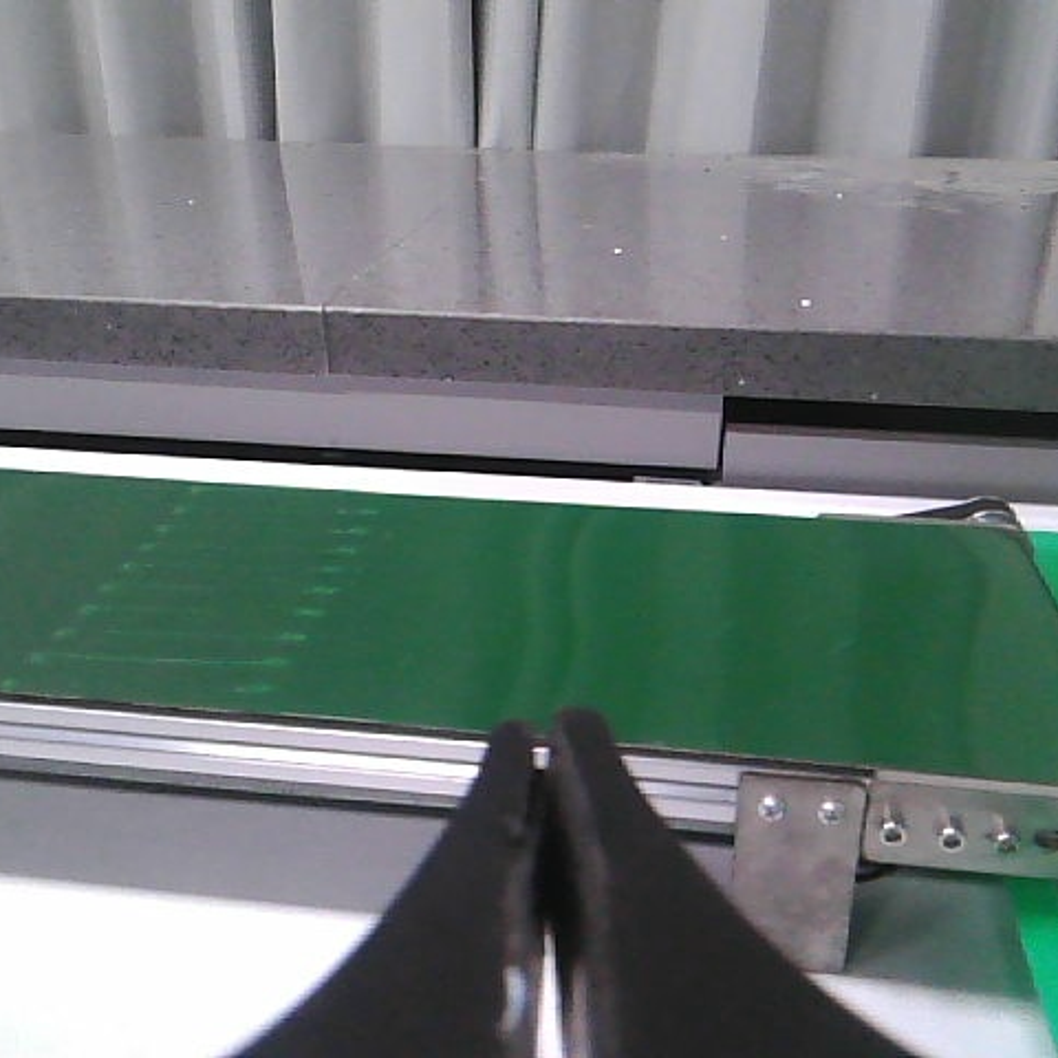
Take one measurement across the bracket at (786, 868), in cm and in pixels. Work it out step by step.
Actual size ≈ 3.2 cm
Opposite edges: (735, 862), (853, 877)
Apparent size = √((853 − 735)² + (877 − 862)²) = 119 px
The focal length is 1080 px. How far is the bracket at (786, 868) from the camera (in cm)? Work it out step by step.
Depth = focal length × actual size / apparent size = 1080 × 3.2 / 119 = 29.0 cm
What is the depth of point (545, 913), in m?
0.088
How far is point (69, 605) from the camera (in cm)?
37.0
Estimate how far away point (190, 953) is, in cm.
32.8
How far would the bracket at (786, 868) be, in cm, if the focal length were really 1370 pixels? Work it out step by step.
Depth = focal length × actual size / apparent size = 1370 × 3.2 / 119 = 36.8 cm
